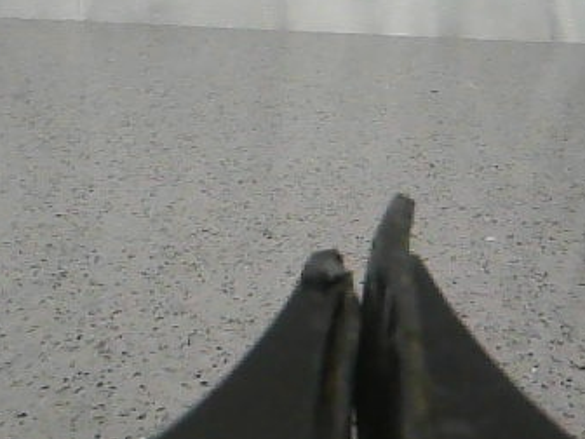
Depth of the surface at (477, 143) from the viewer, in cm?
50.6 cm

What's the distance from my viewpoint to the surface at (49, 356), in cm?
30.4 cm

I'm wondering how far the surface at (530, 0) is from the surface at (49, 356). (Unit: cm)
59.5 cm

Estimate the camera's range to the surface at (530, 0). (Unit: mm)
757 mm

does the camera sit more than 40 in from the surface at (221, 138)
no

